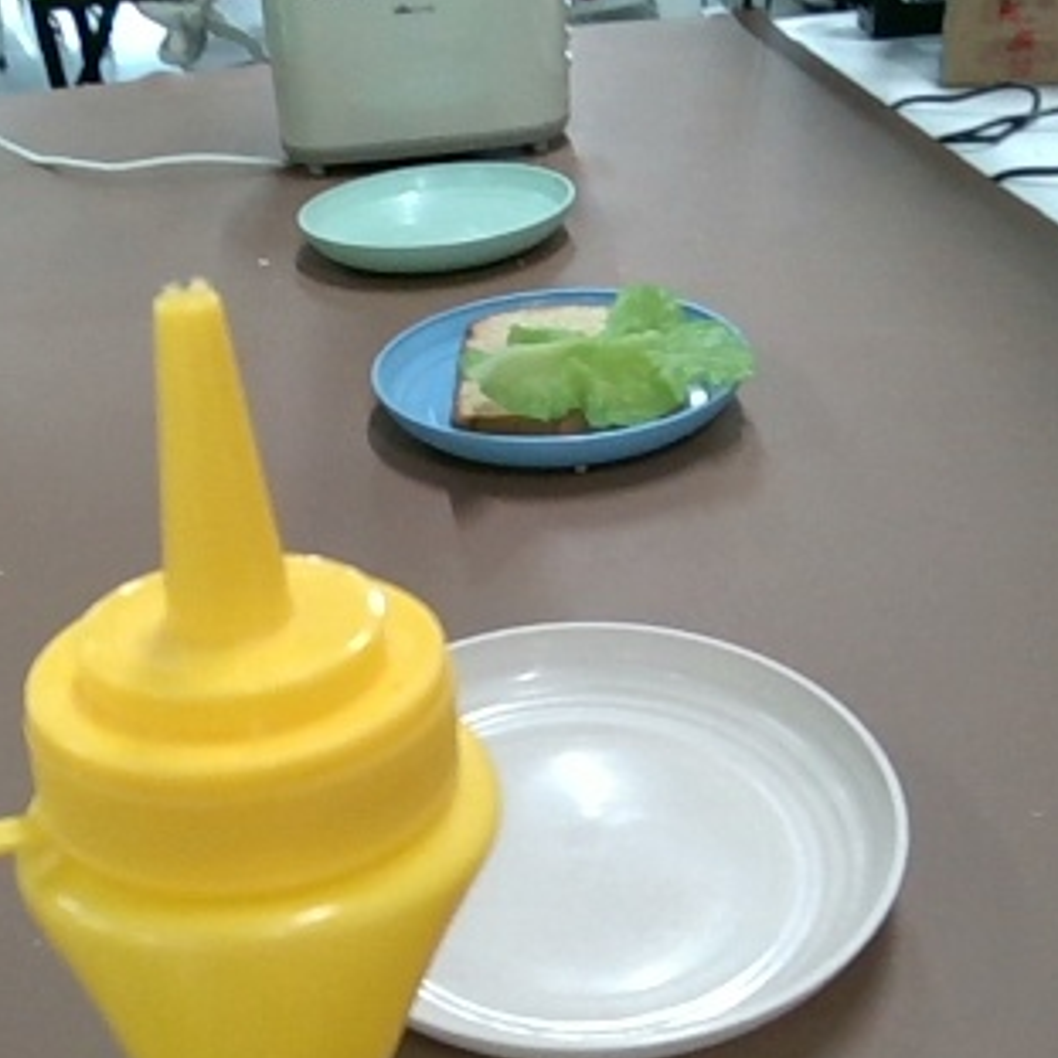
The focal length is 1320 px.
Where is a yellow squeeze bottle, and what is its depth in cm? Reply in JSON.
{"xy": [267, 787], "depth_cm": 10.2}
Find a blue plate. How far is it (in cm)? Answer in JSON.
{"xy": [416, 372], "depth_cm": 72.7}
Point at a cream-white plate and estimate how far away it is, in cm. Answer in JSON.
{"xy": [695, 862], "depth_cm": 41.9}
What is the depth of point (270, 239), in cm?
100.2
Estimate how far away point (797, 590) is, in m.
0.549
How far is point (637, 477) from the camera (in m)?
0.642
